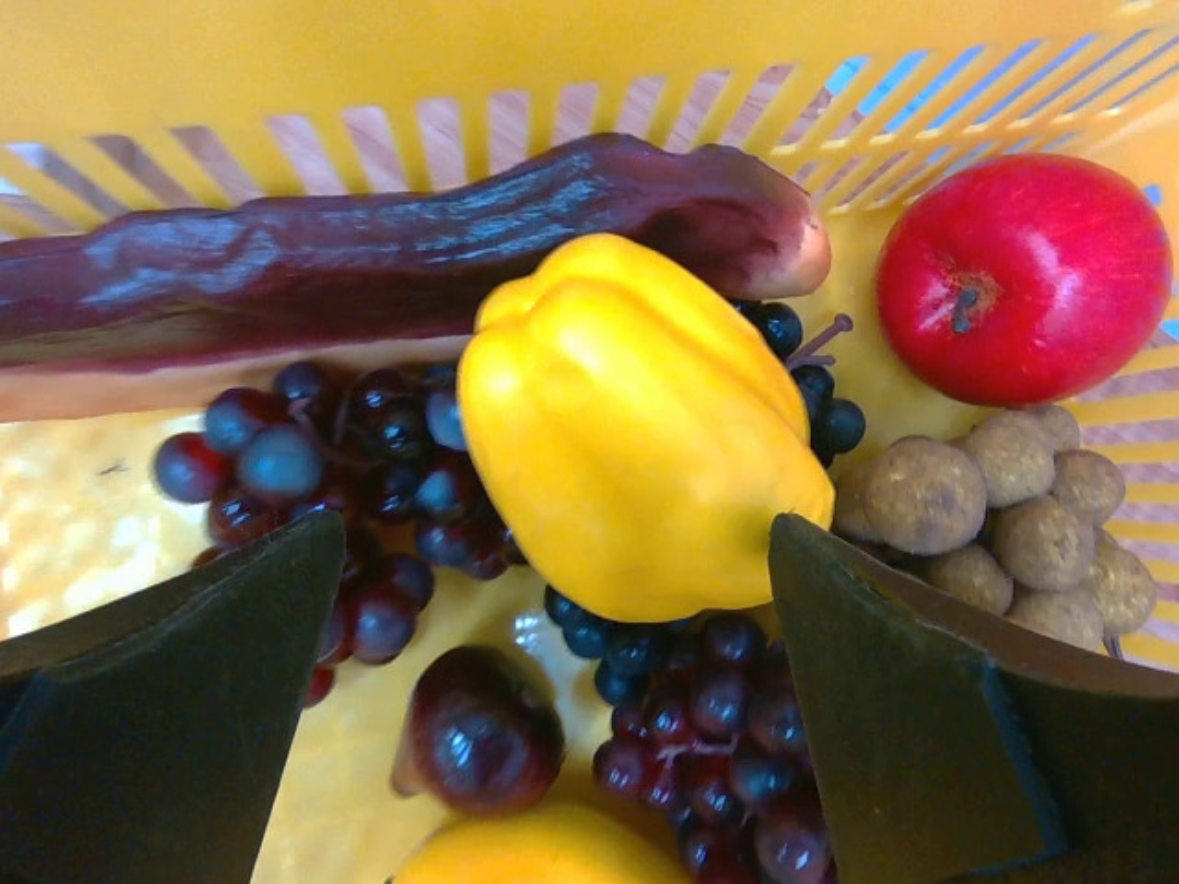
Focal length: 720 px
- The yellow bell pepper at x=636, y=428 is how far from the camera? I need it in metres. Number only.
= 0.14
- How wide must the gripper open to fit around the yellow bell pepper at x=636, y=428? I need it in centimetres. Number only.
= 7
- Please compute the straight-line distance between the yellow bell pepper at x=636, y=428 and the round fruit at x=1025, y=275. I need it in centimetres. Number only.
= 14
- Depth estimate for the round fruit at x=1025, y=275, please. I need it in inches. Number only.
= 8
